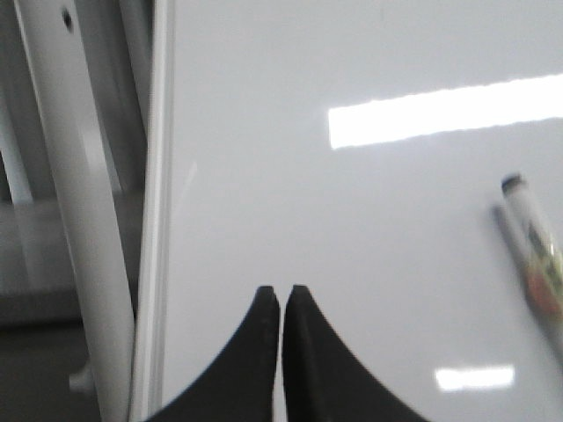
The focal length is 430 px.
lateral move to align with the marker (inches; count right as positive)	6.0
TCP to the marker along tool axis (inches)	4.9
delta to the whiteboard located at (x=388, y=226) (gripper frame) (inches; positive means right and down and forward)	(3.0, 2.1, 6.8)
